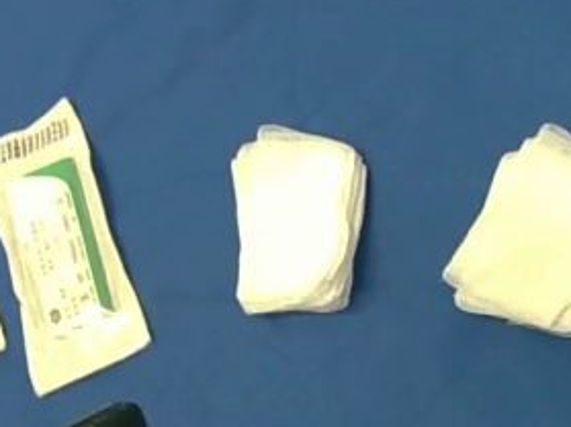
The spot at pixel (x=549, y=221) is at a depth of 292 mm.
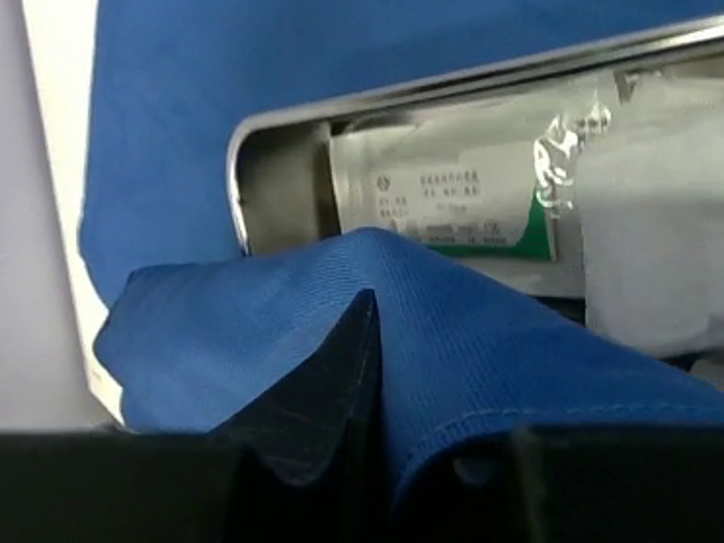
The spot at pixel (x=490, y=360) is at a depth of 99 mm.
